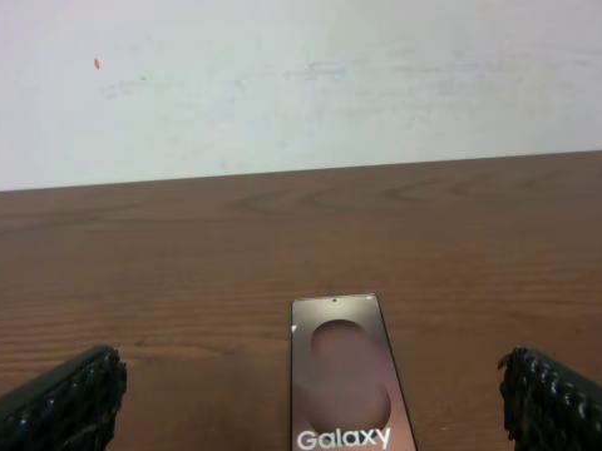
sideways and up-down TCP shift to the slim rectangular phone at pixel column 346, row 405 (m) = right by 0.019, down by 0.150
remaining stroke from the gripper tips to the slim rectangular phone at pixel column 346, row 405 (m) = 0.116
